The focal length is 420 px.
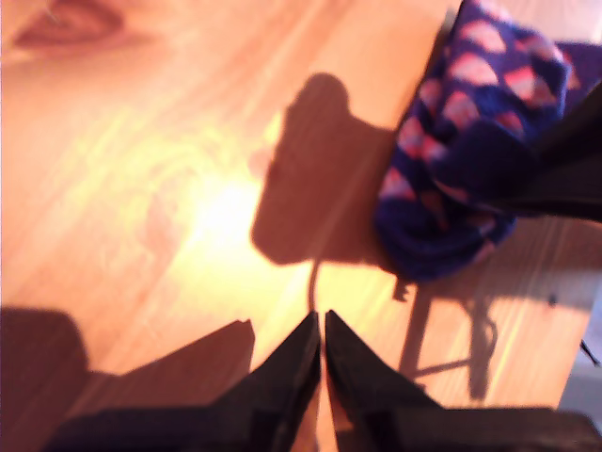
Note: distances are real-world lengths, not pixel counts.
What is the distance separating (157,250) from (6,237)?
0.166 ft

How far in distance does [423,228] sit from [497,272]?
0.066m

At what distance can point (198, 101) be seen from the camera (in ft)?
0.596

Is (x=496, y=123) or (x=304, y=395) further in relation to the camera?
(x=496, y=123)

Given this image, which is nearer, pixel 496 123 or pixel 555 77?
pixel 496 123

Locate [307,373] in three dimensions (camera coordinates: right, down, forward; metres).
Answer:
(-0.001, 0.032, 0.098)

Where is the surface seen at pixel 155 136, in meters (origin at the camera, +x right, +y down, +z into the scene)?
(-0.063, -0.040, 0.174)

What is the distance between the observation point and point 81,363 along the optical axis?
15.8cm

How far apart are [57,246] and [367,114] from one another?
0.149m

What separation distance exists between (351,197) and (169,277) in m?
0.092

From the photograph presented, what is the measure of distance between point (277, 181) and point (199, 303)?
6.4 cm

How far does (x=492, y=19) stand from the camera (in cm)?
21.0

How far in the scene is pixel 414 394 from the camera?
83 mm

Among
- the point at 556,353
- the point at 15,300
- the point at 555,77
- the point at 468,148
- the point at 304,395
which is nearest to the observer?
the point at 304,395

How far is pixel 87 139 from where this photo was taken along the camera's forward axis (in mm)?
164

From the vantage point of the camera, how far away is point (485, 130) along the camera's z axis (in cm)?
17.0

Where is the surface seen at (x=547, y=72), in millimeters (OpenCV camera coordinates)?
(110, -75, 198)

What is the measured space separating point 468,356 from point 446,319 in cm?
2.5

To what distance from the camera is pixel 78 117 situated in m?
0.163

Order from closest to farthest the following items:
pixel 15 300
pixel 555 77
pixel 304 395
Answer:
pixel 304 395 → pixel 15 300 → pixel 555 77

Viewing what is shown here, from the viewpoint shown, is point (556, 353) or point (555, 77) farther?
point (556, 353)

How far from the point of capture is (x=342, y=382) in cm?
9.2

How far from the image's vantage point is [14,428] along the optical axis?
148 millimetres
